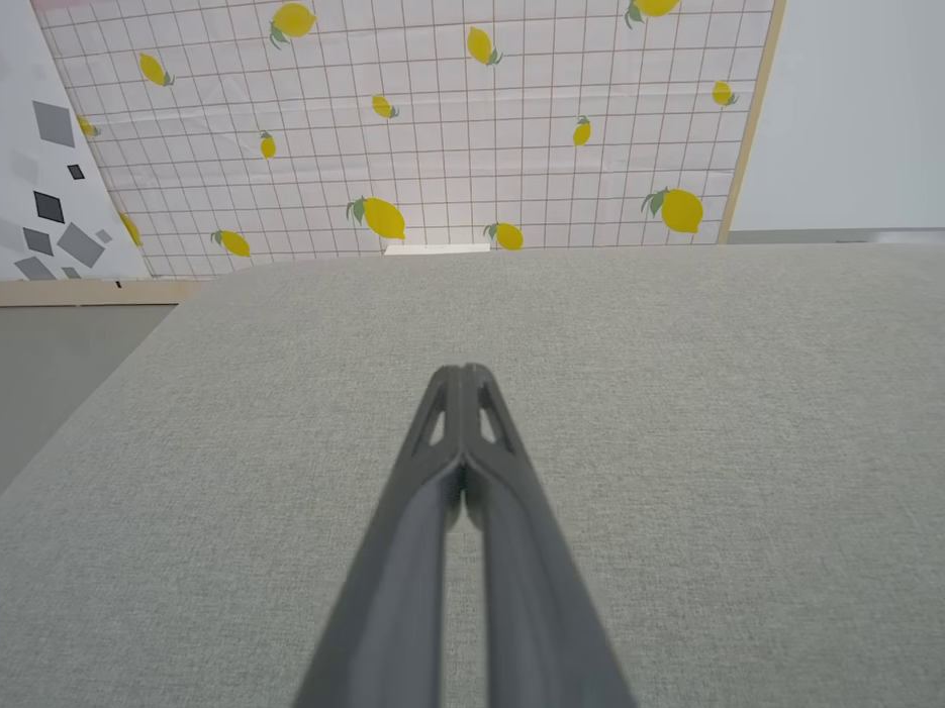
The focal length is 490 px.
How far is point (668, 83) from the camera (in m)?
0.815
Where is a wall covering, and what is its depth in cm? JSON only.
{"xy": [319, 127], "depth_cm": 89.9}
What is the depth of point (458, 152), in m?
0.907
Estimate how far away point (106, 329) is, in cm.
113.5
